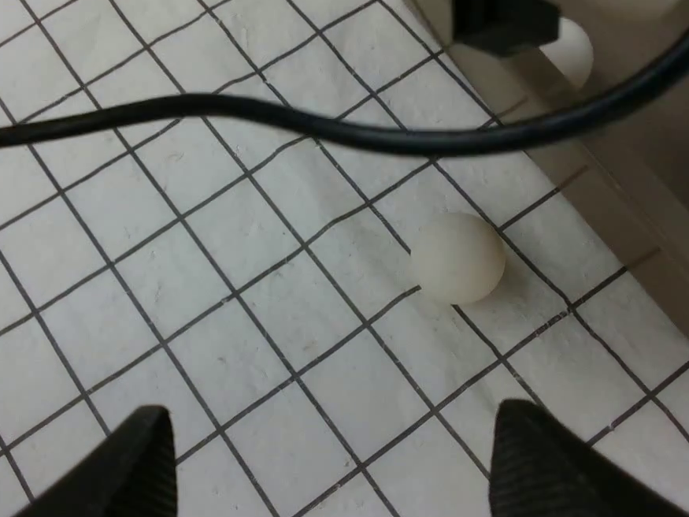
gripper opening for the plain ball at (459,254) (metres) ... 0.039
